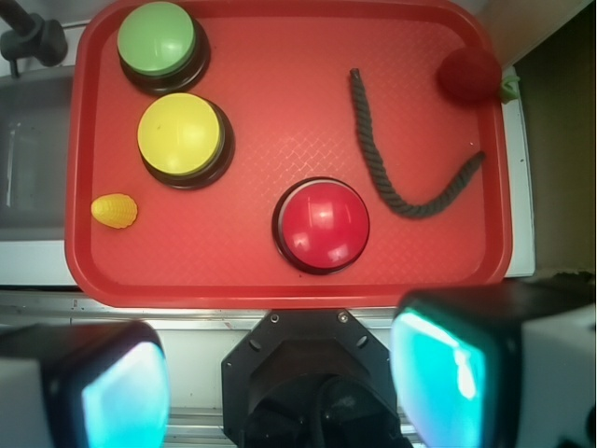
At which pixel can you see a small yellow corn toy, and how far away, in inches?
113,212, 9.8 in
What's the camera depth reading for the red strawberry toy (inches)?
10.5 in
Does this frame include the green button? Reply YES or NO.
YES
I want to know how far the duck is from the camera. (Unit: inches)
Not in frame
What's the depth of the spot at 28,138 in this frame (inches)?
12.0 in
